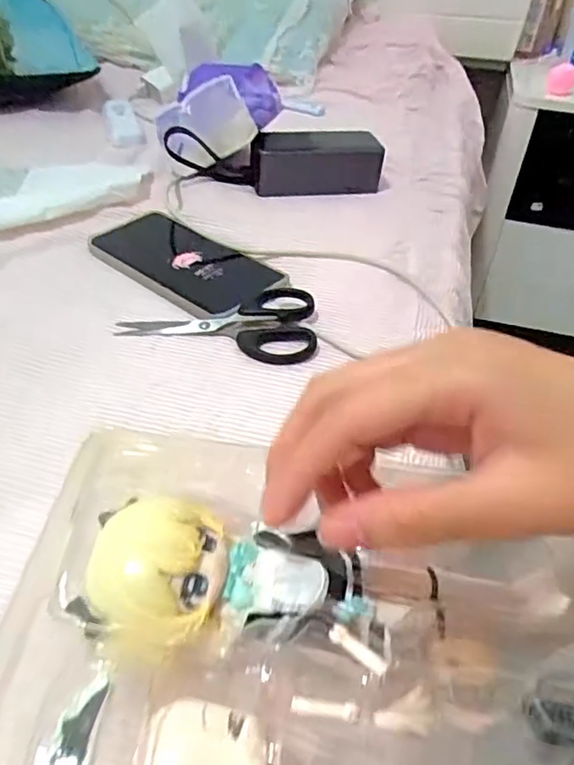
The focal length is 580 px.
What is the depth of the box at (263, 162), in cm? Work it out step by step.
Edge pixels: (167, 154), (383, 161)
Real size ≈ 21.7 cm
Apparent size = √((383 − 167)² + (161 − 154)²) = 216 px
Depth = focal length × real size / apparent size = 580 × 21.7 / 216 = 58.3 cm
